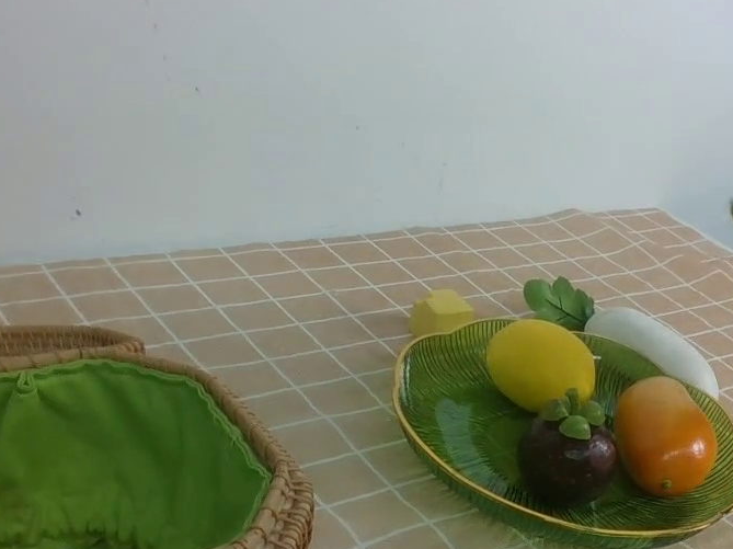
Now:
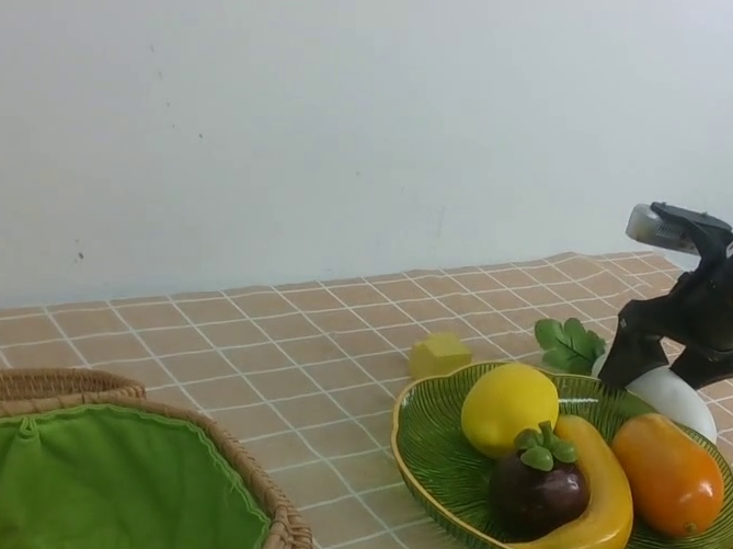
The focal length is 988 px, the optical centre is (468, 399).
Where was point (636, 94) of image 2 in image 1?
[640, 47]
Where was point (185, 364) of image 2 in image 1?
[185, 322]
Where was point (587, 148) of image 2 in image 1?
[591, 102]
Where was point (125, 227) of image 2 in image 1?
[122, 183]
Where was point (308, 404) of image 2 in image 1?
[309, 362]
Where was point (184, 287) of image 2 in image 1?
[183, 245]
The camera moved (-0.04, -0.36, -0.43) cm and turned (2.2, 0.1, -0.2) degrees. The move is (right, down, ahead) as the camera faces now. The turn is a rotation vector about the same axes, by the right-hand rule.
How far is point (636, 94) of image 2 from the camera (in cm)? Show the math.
In image 1: (640, 47)
Lens distortion: small
With the camera's turn undone = (640, 47) rotated by (-2.2, -0.1, 0.2) degrees = (637, 90)
Shift in y = 90 - 94 = -4 px, too small to triangulate
Estimated depth ≈ 109.7 cm
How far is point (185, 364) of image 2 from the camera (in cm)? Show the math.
In image 1: (185, 322)
Lens distortion: small
With the camera's turn undone = (185, 322) rotated by (-2.2, -0.1, 0.2) degrees = (184, 359)
Shift in y = 359 - 364 = -5 px, too small to triangulate
Estimated depth ≈ 76.8 cm
